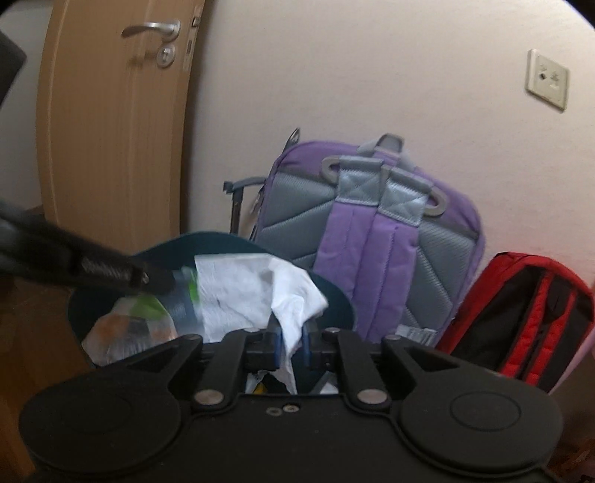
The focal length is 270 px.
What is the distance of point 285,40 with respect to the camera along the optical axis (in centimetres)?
43.8

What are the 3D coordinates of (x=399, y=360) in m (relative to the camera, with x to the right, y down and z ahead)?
(0.031, 0.032, 0.073)

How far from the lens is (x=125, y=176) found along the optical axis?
61.9 cm

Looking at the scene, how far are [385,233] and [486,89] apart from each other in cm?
32.5

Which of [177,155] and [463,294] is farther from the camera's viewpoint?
[177,155]

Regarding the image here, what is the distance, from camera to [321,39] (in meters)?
0.410

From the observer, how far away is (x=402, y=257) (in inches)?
11.36

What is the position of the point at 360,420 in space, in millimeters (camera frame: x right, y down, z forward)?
(14, 36, 49)

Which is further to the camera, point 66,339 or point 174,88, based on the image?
point 66,339

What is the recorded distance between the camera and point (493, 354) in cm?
35.1

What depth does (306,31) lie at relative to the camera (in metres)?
0.413

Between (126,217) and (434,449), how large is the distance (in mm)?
826

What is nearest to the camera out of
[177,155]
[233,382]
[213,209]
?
[233,382]

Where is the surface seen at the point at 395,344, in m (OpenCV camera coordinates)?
(0.034, 0.031, 0.084)

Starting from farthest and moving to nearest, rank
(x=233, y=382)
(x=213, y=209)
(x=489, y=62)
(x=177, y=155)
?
(x=213, y=209), (x=177, y=155), (x=489, y=62), (x=233, y=382)

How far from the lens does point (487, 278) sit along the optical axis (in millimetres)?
381

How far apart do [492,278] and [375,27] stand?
0.478 metres

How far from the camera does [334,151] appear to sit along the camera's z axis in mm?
314

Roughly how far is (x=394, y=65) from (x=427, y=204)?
282 mm

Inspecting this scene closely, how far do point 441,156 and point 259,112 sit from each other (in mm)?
373

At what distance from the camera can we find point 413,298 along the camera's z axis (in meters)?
0.321

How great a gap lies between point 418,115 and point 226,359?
468 millimetres

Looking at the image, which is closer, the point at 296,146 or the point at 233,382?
the point at 233,382
